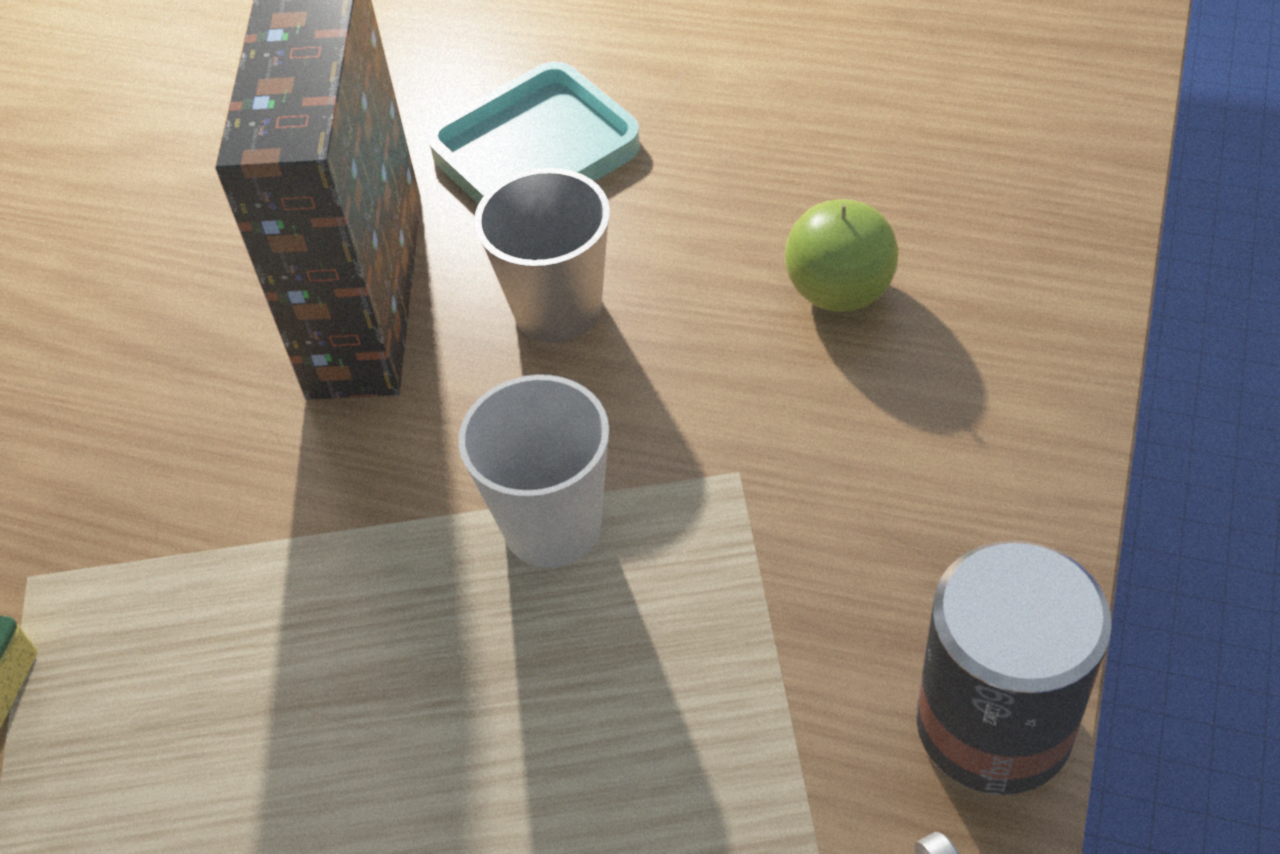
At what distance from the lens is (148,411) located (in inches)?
35.46

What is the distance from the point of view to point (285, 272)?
81.1 centimetres

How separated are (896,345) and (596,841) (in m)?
0.34

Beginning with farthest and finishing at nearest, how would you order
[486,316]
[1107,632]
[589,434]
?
1. [486,316]
2. [589,434]
3. [1107,632]

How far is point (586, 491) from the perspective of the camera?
0.76 m

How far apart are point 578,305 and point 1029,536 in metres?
0.28

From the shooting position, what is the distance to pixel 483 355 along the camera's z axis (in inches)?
35.78

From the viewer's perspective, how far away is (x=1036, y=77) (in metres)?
1.02

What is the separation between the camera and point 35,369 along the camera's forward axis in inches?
36.48

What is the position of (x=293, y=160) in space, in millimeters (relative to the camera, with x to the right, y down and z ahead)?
(-167, -129, 751)

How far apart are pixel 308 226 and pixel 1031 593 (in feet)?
1.30

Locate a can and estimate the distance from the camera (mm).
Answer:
[1010, 665], 642 mm

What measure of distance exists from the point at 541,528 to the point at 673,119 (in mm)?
359

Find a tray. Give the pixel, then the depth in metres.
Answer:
(534,131), 1.018 metres

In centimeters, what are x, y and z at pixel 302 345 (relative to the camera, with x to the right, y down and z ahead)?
(-18.6, -4.5, 85.8)

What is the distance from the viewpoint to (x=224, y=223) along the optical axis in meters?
0.99

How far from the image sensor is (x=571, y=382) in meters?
0.79

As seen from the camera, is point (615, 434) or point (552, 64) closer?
point (615, 434)
